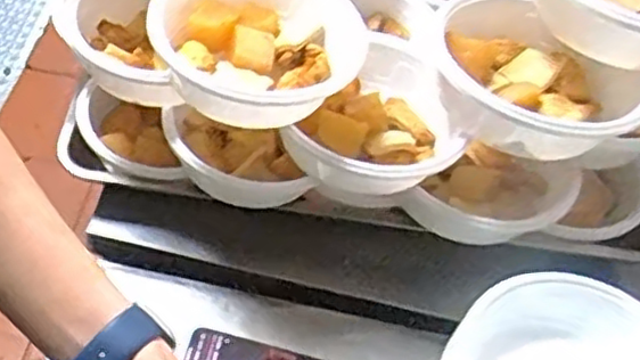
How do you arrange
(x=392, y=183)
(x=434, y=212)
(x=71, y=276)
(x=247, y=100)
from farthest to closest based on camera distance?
1. (x=434, y=212)
2. (x=392, y=183)
3. (x=247, y=100)
4. (x=71, y=276)

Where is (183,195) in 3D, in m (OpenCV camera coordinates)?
(-0.133, 0.015, 0.726)

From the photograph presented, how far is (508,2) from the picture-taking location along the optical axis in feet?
2.431

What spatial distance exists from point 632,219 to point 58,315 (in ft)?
2.041

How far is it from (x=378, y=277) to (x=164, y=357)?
1.337ft

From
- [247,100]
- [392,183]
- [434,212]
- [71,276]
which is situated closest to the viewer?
[71,276]

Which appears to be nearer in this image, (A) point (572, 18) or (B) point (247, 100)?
(B) point (247, 100)

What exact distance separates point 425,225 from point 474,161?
10.3 centimetres

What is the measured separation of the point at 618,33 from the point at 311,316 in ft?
1.145

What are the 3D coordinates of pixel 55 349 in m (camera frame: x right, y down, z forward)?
(-0.138, 0.089, 0.377)

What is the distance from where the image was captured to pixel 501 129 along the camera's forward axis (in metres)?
0.615

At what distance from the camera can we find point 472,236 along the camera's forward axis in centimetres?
70.1

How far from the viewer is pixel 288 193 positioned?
66.9 centimetres

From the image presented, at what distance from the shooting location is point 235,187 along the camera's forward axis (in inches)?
26.14

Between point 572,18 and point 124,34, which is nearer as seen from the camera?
point 572,18

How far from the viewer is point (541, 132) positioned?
59.7cm

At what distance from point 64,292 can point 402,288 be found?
1.438ft

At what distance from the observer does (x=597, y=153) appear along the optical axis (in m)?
0.734

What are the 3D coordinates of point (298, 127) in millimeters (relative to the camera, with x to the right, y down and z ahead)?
(-20, -43, 625)

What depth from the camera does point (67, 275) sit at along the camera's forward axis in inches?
14.67

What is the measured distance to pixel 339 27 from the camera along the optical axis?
66.0cm

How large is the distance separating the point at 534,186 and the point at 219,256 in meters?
0.306

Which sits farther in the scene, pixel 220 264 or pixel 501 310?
pixel 220 264
